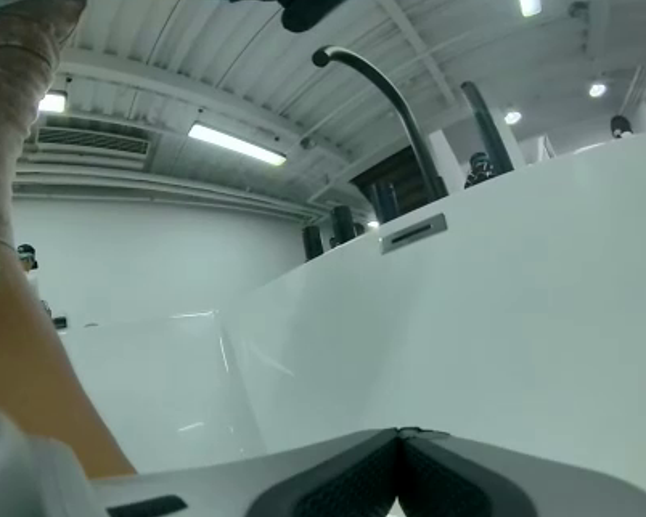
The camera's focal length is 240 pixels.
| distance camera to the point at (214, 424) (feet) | 2.1 |
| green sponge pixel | not in the image |
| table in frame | N |
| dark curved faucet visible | Y |
